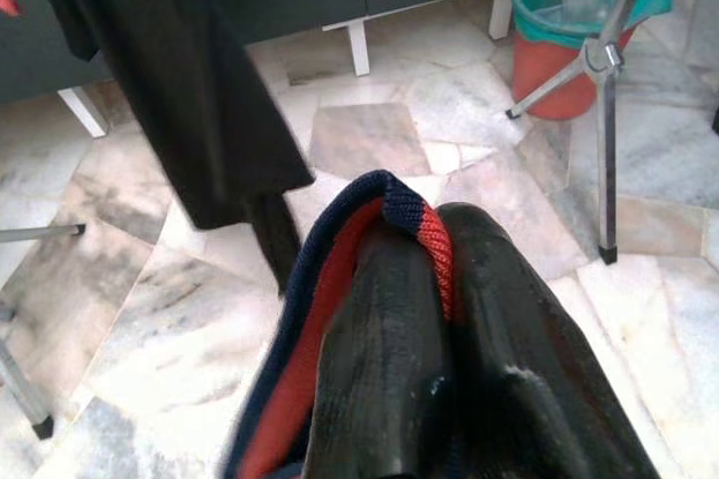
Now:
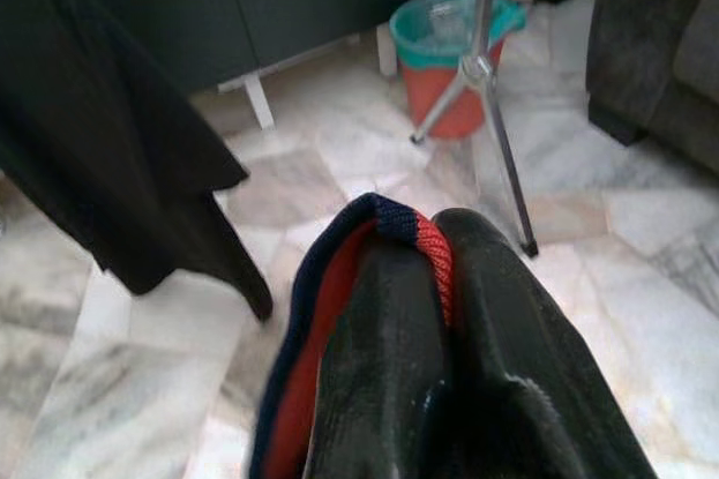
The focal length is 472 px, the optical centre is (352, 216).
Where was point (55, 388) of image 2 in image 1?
[137, 286]
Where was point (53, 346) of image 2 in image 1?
[139, 249]
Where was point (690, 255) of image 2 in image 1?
out of view
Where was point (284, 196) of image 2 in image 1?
[367, 149]
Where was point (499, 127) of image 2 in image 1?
[609, 122]
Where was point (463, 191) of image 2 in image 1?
[550, 178]
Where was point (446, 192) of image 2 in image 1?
[531, 175]
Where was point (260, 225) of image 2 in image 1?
[338, 172]
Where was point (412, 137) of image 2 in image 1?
[509, 112]
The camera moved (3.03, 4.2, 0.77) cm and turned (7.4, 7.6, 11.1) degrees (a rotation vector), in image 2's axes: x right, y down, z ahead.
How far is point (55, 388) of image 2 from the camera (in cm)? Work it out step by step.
In image 1: (137, 286)
Lens distortion: small
Corrected for the turn = (137, 286) rotated by (-7.4, -7.6, -11.1) degrees = (73, 409)
Shift in y = 409 - 388 = 21 px
Pixels from centre = 409 - 216 = 193 px
Depth = (focal length * move down - pixels from centre * move ahead) / shift = (472 * 4.2 - 193 * 0.77) / 21 = (1982.4 - 148.61) / 21 = 1833.79 / 21 = 87.3 cm
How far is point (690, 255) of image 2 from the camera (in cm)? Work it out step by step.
In image 1: out of view, so can't triangulate
Estimated depth ~ 87.0 cm
